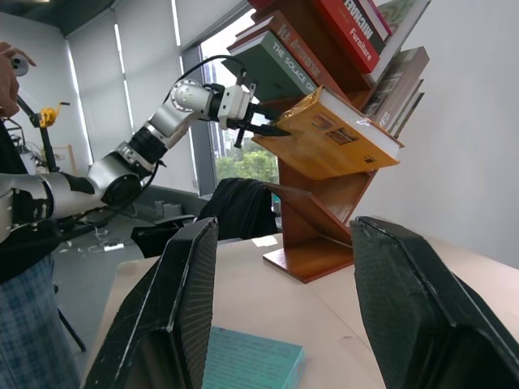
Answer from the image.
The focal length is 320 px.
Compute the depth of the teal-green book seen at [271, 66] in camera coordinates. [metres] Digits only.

0.535

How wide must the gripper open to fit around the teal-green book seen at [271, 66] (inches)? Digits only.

4.8

